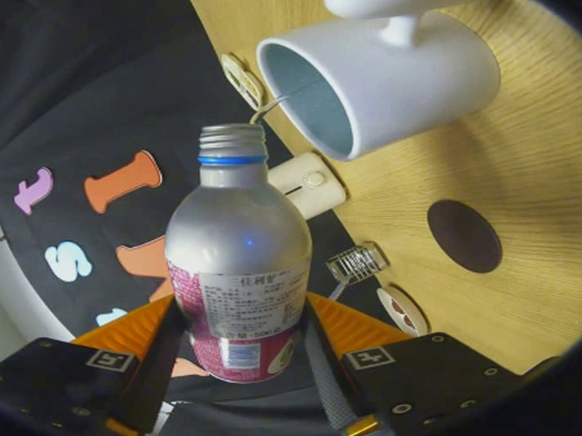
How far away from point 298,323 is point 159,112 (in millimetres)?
736

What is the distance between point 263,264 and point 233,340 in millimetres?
46

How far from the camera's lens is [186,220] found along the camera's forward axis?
3.84 inches

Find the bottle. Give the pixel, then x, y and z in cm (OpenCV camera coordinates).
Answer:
[238, 257], at (-1.7, 1.5, 9.3)

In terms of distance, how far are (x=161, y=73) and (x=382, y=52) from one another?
0.77 m

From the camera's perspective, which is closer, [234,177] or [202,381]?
[234,177]

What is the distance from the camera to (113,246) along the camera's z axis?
0.71 metres

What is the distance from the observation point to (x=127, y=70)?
588 mm

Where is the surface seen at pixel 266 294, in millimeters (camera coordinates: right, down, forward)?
(-8, 32, 101)

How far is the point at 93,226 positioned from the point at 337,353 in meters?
0.84

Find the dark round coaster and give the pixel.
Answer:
(464,235)

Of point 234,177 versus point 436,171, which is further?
point 436,171

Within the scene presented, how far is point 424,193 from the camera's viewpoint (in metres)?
0.22

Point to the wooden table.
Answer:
[535, 136]

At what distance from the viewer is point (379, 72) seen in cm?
6.9

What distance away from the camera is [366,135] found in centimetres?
8.1

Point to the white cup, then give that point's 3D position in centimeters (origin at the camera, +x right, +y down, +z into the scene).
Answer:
(381, 79), at (2.9, -4.4, 7.0)

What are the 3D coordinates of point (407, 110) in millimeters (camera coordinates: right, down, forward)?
(39, -37, 78)

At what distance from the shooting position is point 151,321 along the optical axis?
0.333ft

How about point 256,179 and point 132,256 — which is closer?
point 256,179

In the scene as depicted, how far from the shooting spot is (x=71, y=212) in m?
0.67
